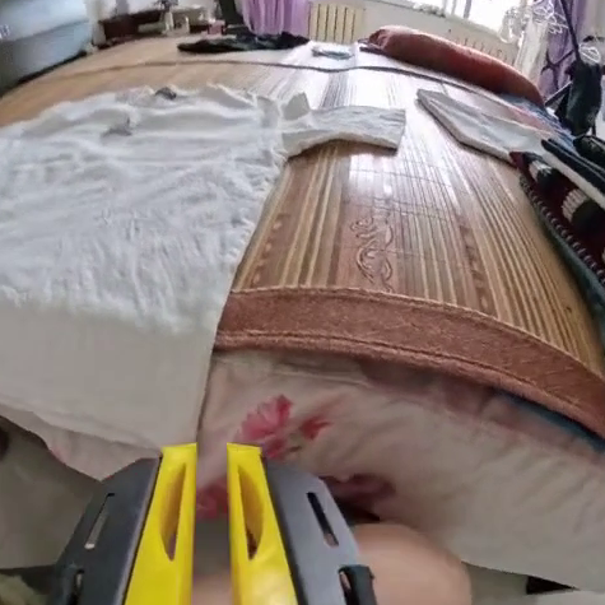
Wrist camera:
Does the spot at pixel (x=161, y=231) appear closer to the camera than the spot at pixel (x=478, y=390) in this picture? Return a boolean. false
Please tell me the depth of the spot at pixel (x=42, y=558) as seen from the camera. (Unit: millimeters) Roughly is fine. 644 mm
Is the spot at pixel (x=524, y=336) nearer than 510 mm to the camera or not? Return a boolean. true
